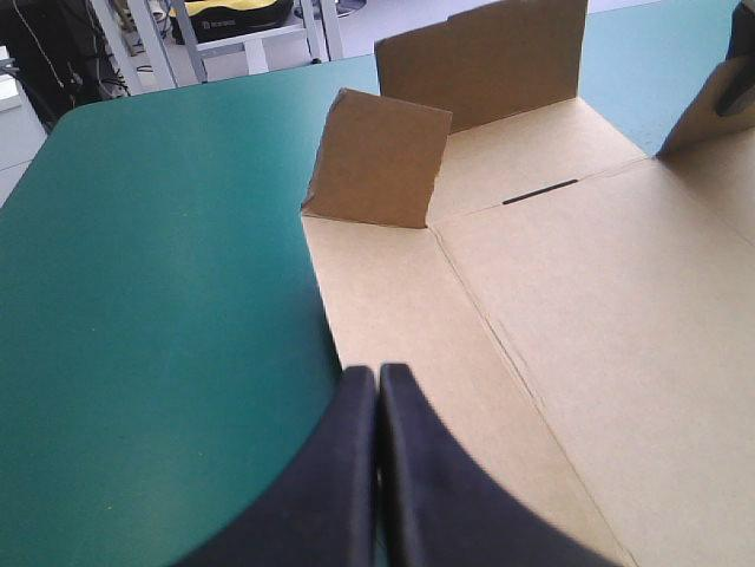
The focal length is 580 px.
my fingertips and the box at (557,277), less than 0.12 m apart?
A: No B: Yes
A
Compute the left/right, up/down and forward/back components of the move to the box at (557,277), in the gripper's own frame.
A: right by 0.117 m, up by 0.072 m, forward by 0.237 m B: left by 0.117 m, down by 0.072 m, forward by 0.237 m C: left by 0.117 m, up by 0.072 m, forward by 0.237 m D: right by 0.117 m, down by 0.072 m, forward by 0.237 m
D
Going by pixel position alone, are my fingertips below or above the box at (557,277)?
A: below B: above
A
